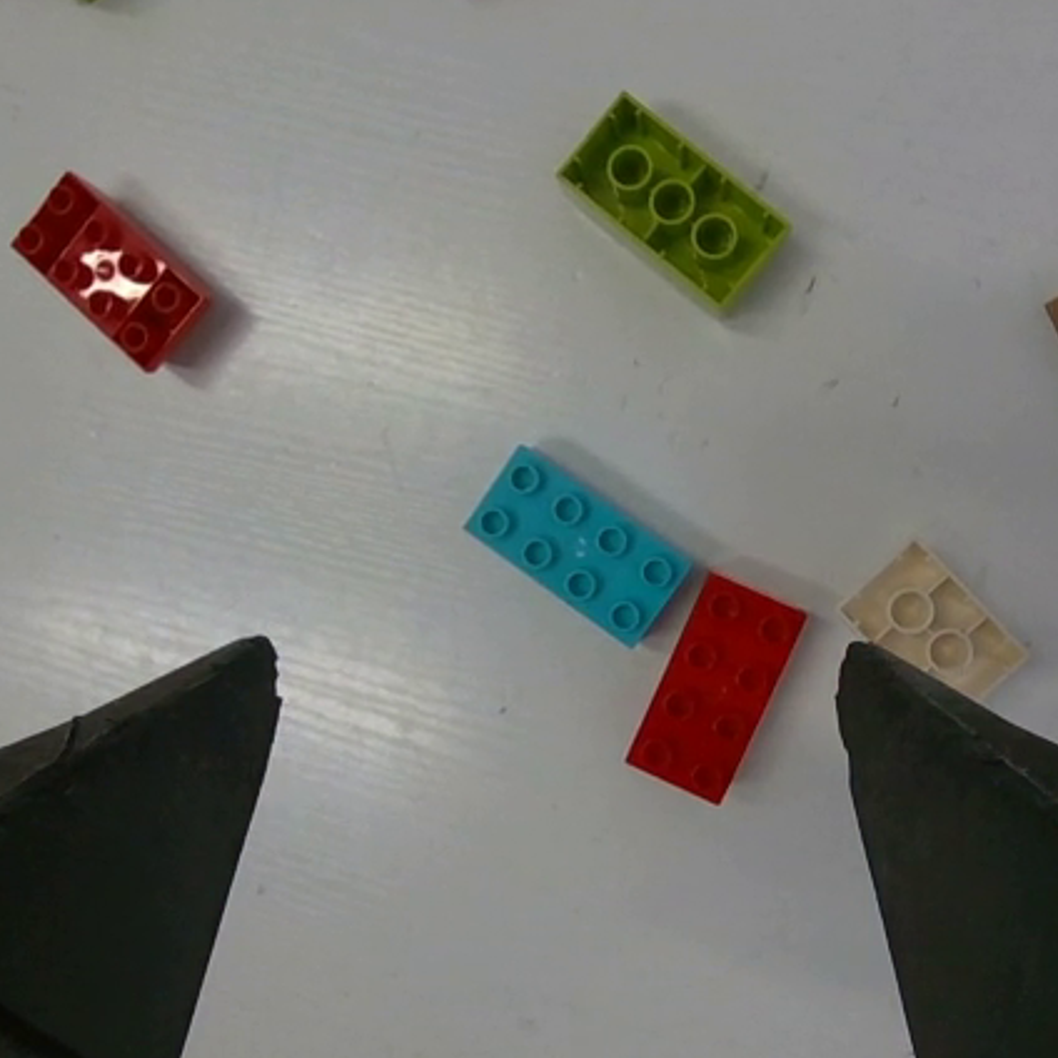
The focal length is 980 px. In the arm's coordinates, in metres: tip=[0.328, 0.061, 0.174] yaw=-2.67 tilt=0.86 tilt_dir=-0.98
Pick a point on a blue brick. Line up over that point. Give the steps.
Blue brick: at (565, 535)
Spot straight below the gripper: (644, 593)
Error right in the image ≈ -0.024 m
Error up in the image ≈ 0.017 m
Image right, in the arm's axes = (cos(yaw), sin(yaw)) = (cos(-2.67), sin(-2.67)) = (-0.891, -0.454)
Image up, in the arm's axes = (-sin(yaw), cos(yaw)) = (0.454, -0.891)
Move = error right × image right + error up × image up = -0.024 × (-0.891, -0.454) + 0.017 × (0.454, -0.891) = (0.029, -0.004) m
New position = tip + move = (0.328, 0.061) + (0.029, -0.004) = (0.357, 0.057) m
Distance to move = √(0.029² + (-0.004)²) = 0.029 m
Lined up already (within 0.02 m)? 0.029 ≥ 0.02, so no
